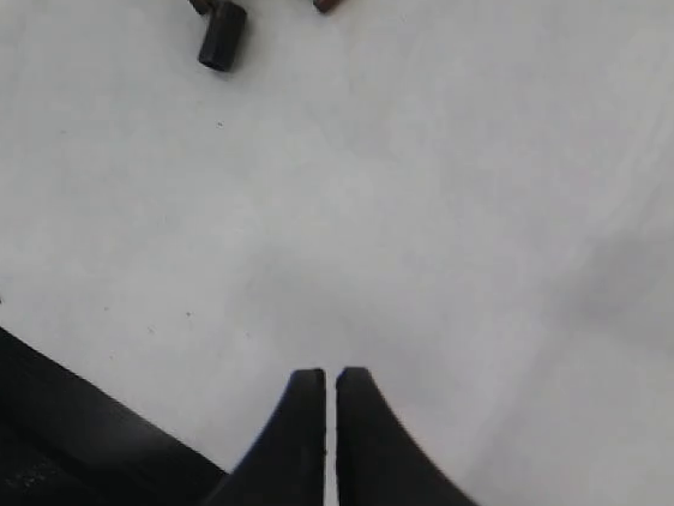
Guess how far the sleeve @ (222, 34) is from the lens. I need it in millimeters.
311 millimeters

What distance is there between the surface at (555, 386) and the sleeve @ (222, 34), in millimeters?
245 millimeters

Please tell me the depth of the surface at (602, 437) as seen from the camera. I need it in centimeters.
27.9 centimeters

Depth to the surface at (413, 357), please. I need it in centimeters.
29.7 centimeters

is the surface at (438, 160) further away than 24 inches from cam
no

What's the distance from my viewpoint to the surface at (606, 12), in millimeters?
287 millimeters

